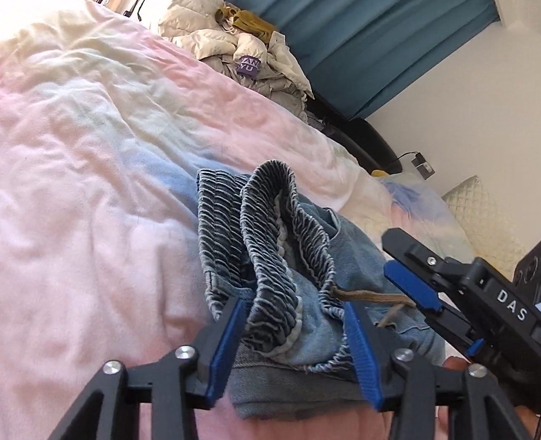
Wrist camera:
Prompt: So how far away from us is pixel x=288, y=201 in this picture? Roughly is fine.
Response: Pixel x=288, y=201 sits about 9 in away.

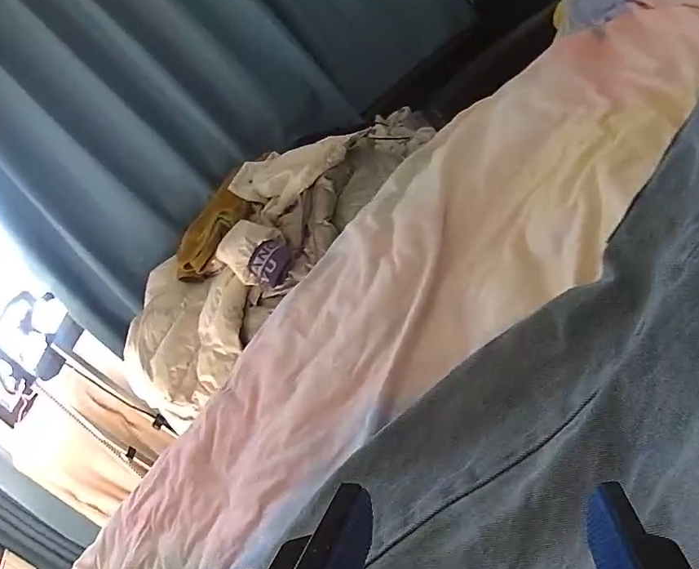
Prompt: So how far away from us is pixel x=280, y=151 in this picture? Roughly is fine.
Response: Pixel x=280, y=151 sits about 62 in away.

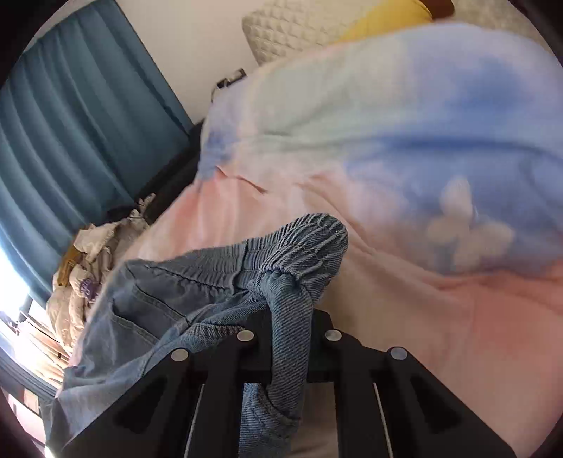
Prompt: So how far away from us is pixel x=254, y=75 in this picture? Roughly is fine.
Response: Pixel x=254, y=75 sits about 13 in away.

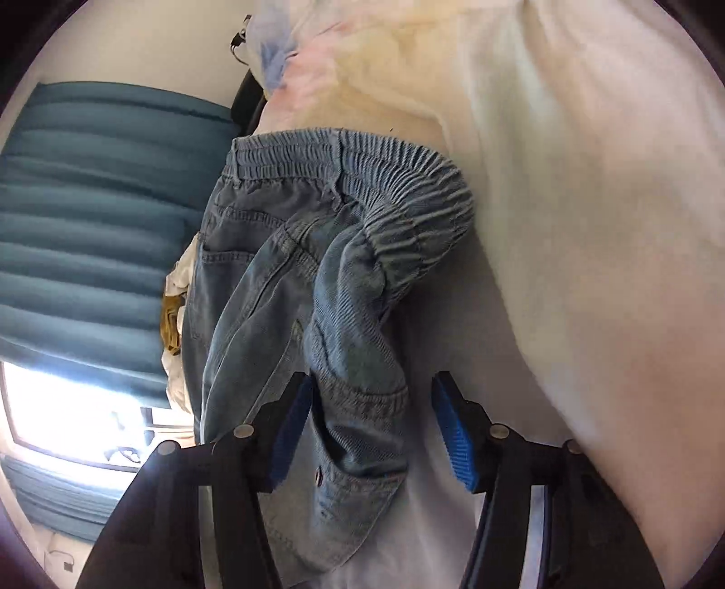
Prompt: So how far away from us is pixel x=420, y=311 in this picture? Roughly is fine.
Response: Pixel x=420, y=311 sits about 5 in away.

